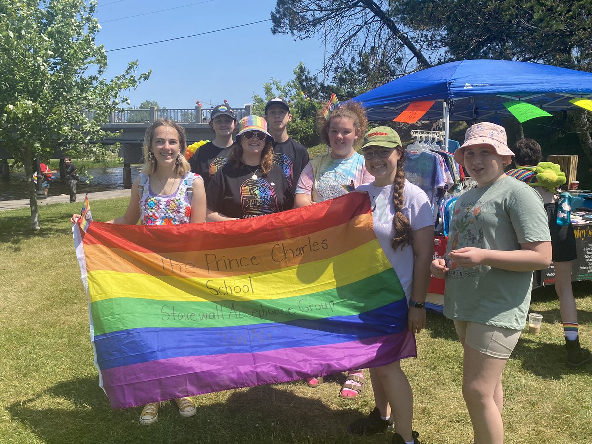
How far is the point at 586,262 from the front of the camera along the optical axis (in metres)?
5.34

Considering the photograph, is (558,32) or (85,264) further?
(558,32)

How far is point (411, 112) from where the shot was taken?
7438mm

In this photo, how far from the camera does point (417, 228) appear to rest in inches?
96.3

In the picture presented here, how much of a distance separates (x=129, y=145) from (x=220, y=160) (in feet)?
97.6

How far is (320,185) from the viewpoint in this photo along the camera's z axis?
3.17 meters

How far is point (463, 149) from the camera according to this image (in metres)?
2.22

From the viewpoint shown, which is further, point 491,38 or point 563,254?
point 491,38

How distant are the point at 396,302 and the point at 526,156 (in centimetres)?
272

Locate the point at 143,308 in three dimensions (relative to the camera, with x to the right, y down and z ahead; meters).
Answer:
(-0.88, 0.49, 2.71)

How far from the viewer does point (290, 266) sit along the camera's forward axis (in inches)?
109

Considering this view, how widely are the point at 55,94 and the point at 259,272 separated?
8837 millimetres

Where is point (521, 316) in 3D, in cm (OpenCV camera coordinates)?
(99, 41, 207)

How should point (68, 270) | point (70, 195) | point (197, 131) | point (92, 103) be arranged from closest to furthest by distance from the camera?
point (68, 270), point (92, 103), point (70, 195), point (197, 131)

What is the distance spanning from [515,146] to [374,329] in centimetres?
296

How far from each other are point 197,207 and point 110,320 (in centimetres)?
90

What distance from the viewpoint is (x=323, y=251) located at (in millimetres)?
2734

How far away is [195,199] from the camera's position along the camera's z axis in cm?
314

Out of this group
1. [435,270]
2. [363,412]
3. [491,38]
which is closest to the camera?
[435,270]

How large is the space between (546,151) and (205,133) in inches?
677

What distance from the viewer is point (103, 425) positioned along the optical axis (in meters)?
3.19

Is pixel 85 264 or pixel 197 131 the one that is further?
pixel 197 131

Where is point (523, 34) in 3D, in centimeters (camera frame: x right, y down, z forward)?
(635, -524, 1318)
